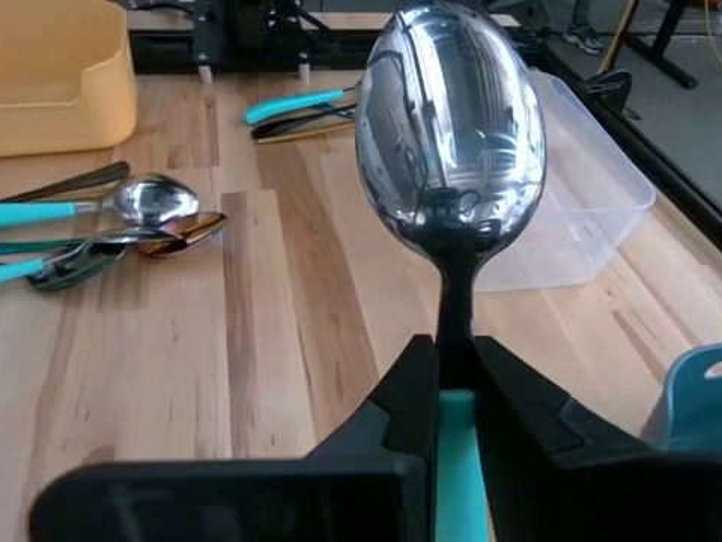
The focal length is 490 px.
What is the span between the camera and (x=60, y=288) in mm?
336

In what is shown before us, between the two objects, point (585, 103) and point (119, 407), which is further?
point (585, 103)

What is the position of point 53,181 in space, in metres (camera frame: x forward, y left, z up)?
(0.415, 0.244, 0.072)

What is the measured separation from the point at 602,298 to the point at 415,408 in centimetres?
32.8

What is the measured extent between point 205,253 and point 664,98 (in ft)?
9.45

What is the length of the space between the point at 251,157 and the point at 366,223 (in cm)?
13.3

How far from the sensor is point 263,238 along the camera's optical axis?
1.245 ft

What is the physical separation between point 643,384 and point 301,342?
22.2cm

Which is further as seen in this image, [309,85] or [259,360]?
[309,85]

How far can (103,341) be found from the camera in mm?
311

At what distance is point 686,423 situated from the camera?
0.26 m

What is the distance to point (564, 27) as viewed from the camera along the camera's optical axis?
2.83 m

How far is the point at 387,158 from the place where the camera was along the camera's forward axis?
0.10 meters

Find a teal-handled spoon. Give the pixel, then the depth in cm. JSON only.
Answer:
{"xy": [447, 143], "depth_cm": 9.3}

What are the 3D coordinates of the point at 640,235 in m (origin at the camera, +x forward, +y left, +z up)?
(0.398, -0.241, 0.031)

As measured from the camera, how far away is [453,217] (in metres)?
0.09

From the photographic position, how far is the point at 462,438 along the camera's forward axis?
0.294ft

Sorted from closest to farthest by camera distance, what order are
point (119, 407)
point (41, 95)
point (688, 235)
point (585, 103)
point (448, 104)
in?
point (448, 104)
point (119, 407)
point (688, 235)
point (41, 95)
point (585, 103)
